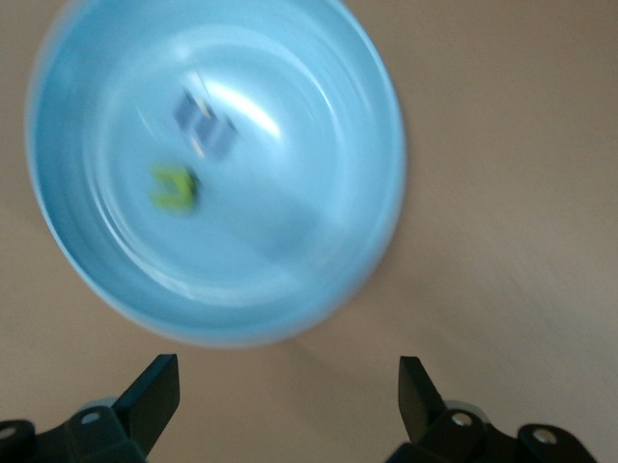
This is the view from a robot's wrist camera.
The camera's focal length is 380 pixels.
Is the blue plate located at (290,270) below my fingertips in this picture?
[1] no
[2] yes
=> 1
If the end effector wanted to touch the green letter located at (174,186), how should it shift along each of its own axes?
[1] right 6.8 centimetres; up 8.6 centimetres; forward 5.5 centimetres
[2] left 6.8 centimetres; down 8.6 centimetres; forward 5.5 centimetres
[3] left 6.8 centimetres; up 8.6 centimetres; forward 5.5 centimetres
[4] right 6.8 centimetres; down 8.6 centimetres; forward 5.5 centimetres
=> 3
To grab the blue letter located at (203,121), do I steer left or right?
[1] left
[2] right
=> 1
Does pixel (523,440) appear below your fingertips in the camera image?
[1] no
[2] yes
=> 2
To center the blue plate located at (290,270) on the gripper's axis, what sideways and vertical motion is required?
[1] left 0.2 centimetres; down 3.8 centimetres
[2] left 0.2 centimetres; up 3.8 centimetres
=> 2
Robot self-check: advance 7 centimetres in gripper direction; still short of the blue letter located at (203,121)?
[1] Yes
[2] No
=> 2
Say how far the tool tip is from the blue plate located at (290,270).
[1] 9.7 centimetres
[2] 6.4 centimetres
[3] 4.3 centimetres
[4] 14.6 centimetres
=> 2
